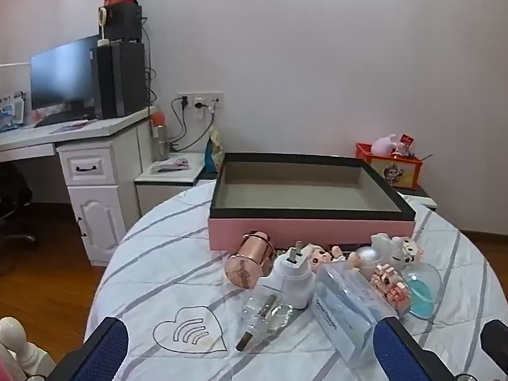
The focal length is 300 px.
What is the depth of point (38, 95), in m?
1.315
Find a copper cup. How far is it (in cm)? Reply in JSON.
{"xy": [250, 263], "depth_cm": 30.9}
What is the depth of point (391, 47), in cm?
120.1
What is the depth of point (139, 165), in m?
1.367
